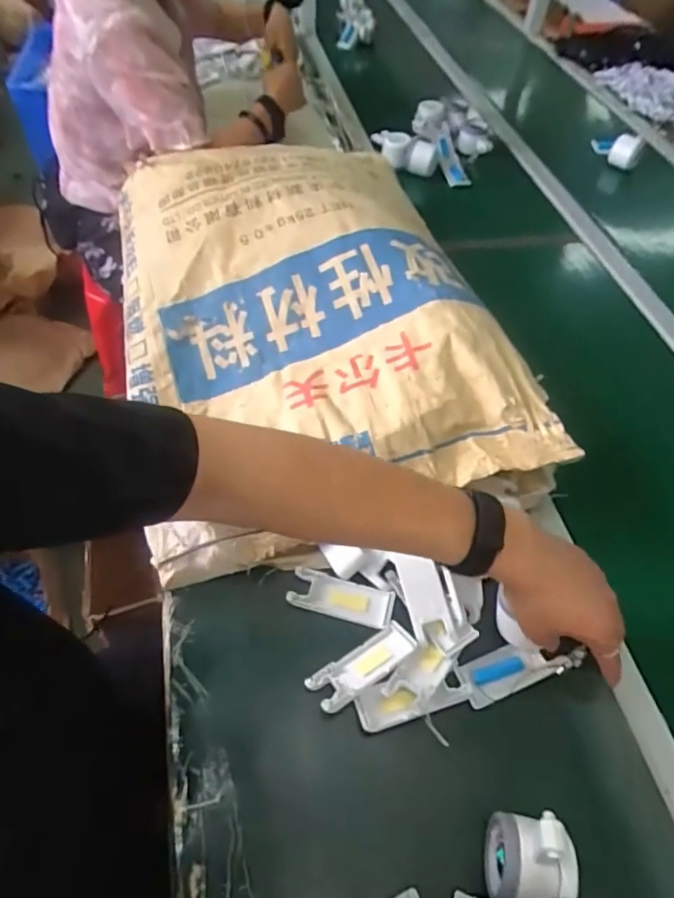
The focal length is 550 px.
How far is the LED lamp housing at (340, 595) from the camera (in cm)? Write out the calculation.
Endpoints: (287, 591), (390, 620)
Real size ≈ 10.8 cm
Size in pixels = √((390 - 287)² + (620 - 591)²) = 107 px
Distance from the camera = focal length · real size / size in pixels = 550 · 10.8 / 107 = 55.5 cm
